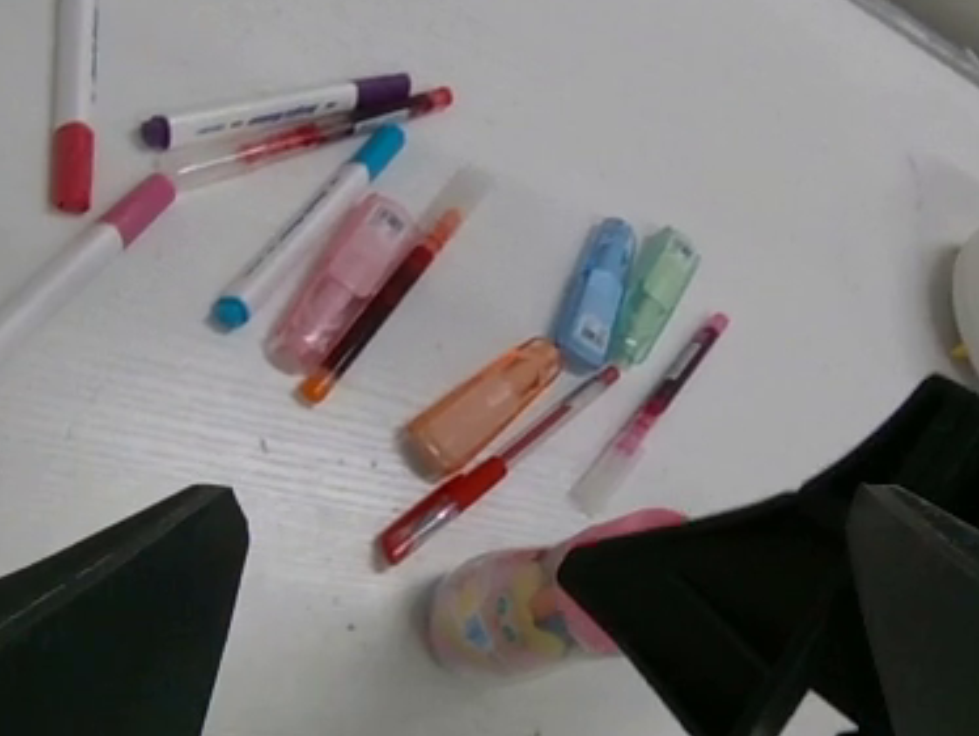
If a tool sweeps the pink-tipped white marker at (27, 302) rightward in the camera image, does the pink-tipped white marker at (27, 302) get closer to the red gel pen at (498, 464)? yes
Which sideways nudge to the pink-tipped white marker at (27, 302) is the risky one with the red gel pen at (498, 464) nearby, right or left from the camera's view? right
Suppose the robot wants the blue-tipped marker at (302, 223) dead centre in its view. Should it rotate the camera left or right? left
Hauling the purple-capped pen at (276, 111) over to the red-capped white marker at (74, 53), which side of the purple-capped pen at (276, 111) is the trailing side, right or left? right
Hand placement for shoving the blue-tipped marker at (302, 223) toward the gripper: right or left side of it, from the camera's view? left
